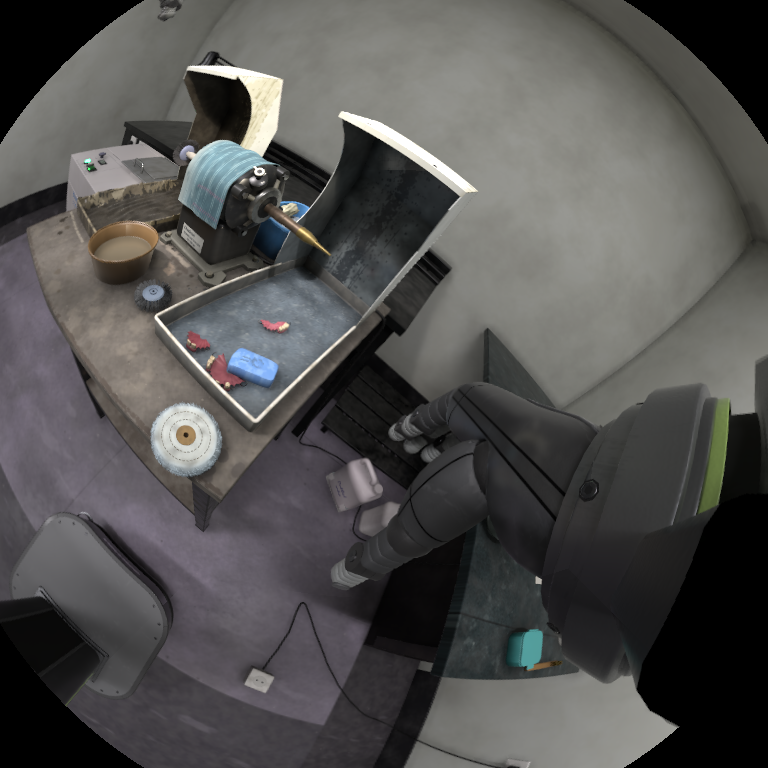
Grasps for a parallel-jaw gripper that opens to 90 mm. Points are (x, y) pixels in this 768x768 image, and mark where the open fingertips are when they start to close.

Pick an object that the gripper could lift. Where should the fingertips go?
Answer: [[147, 440], [225, 440]]

